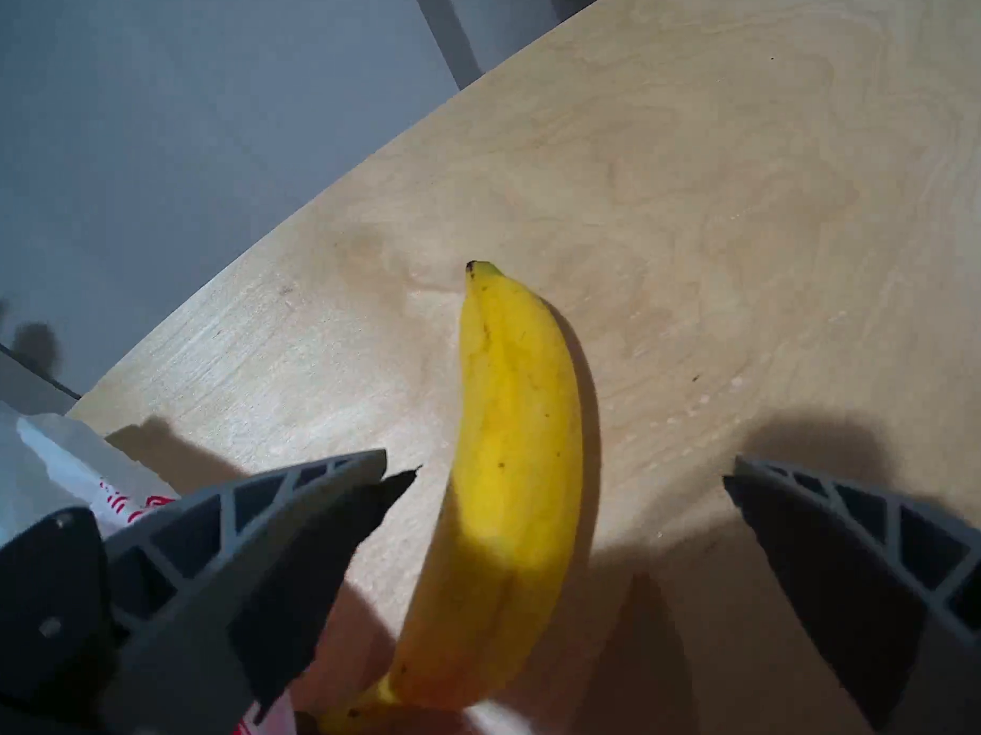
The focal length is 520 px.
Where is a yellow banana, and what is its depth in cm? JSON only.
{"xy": [511, 488], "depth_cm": 12.1}
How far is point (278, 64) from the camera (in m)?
0.992
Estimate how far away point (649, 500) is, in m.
0.144
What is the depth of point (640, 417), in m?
0.158
